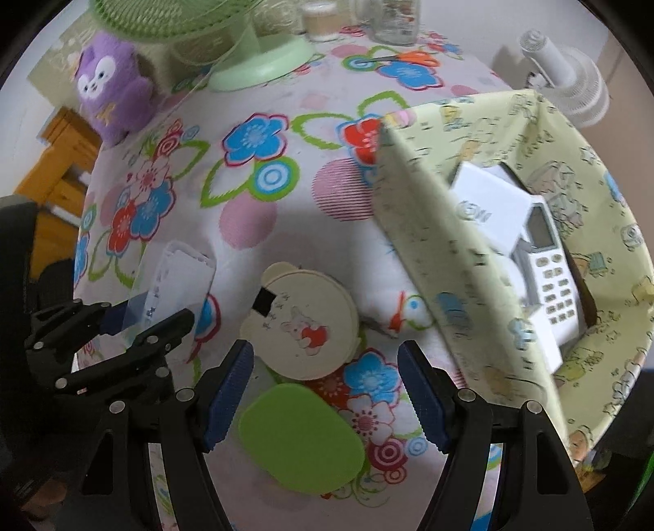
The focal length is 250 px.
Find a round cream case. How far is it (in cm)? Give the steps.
Position in the image: (305, 327)
Endpoints: (268, 310), (359, 348)
Size in pixels = sqrt((359 - 268)^2 + (348 - 310)^2) = 99 px
Real size: about 6.5 cm
Distance = focal length * real size / size in pixels = 250 * 6.5 / 99 = 16.4 cm
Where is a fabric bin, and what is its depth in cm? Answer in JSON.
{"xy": [470, 253], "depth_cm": 8.1}
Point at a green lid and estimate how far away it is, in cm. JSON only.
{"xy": [301, 441], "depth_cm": 14.9}
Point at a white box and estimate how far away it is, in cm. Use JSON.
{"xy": [487, 204], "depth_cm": 13.3}
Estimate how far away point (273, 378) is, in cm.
17.0
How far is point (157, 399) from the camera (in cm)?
8.1
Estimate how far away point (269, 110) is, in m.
0.236
